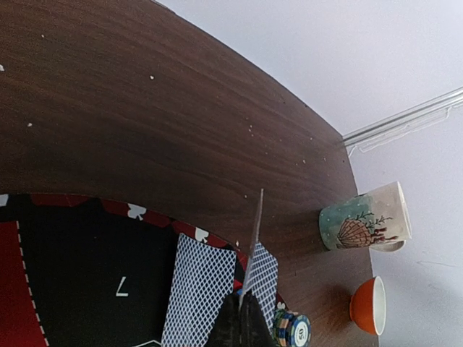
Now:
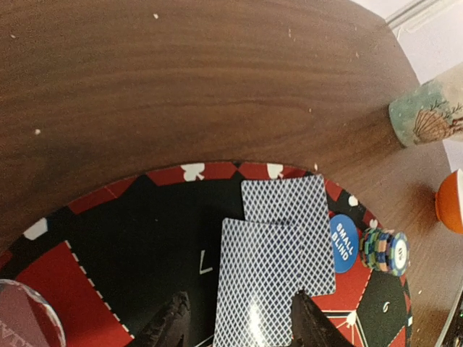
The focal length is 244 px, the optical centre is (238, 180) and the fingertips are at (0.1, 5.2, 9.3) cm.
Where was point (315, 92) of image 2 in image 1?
[254, 183]
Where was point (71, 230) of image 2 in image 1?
[25, 214]
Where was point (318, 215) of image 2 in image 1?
[225, 281]
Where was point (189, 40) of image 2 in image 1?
[168, 108]
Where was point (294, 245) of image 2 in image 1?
[202, 299]
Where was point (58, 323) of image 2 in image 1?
out of view
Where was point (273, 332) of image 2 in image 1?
out of view
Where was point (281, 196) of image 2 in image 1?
[201, 257]
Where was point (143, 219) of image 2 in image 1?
[85, 232]
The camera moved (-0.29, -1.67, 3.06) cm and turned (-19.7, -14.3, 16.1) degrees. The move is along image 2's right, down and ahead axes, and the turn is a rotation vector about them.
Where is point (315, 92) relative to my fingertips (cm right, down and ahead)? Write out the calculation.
Match in image 1: (254, 183)
Lens distortion: too large to triangulate
Depth ≈ 21.7 cm
Right of the camera ≈ 7.4 cm
Down from the camera ≈ -8.5 cm
Offset = (right, down, depth) - fingertips = (7.4, -8.5, 21.7) - (0.1, 5.2, 9.3) = (7.3, -13.7, 12.4) cm
Between the fingers? no
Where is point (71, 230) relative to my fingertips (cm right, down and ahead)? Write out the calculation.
Match in image 1: (25, 214)
Lens distortion: too large to triangulate
Depth ≈ 10.3 cm
Right of the camera ≈ -8.6 cm
Down from the camera ≈ 2.5 cm
Offset = (right, down, depth) - fingertips = (-8.6, 2.5, 10.3) - (0.1, 5.2, 9.3) = (-8.7, -2.7, 1.0) cm
Between the fingers? no
